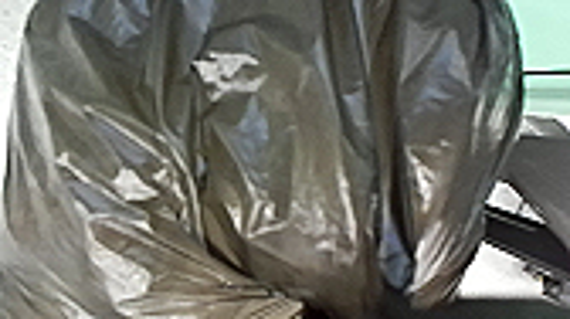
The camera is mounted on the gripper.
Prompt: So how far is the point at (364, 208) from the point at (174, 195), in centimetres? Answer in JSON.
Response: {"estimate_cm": 8.2}

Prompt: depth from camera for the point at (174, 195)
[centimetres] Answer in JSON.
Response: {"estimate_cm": 13.6}

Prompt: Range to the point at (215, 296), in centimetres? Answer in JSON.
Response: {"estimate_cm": 13.5}

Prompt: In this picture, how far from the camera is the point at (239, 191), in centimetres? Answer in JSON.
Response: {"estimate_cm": 13.3}

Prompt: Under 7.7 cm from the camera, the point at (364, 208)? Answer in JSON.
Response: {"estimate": false}

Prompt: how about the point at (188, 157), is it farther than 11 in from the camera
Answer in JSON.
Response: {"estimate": false}

